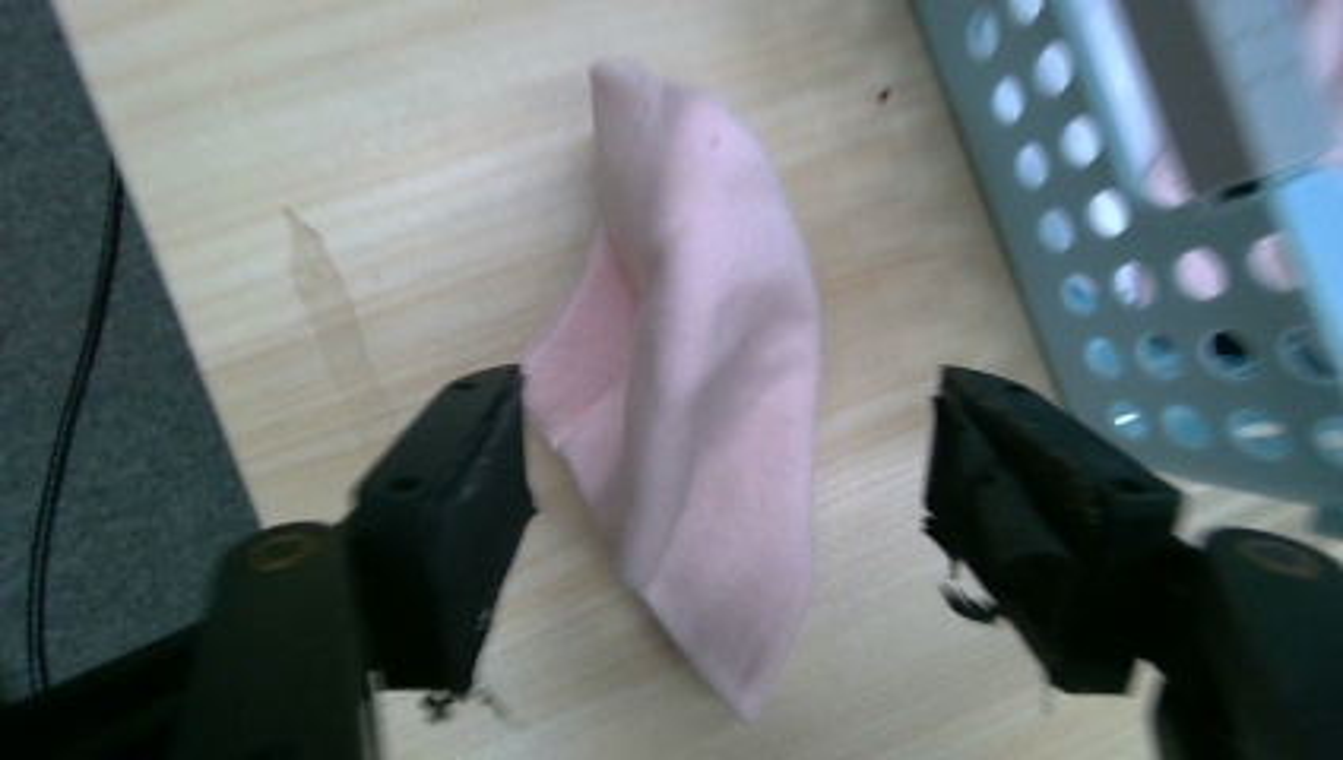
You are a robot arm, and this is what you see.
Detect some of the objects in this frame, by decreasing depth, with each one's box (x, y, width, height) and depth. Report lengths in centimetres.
- pink cloth: [523, 63, 297, 656], 15.0 cm
- gray perforated metal basket: [915, 0, 428, 504], 12.7 cm

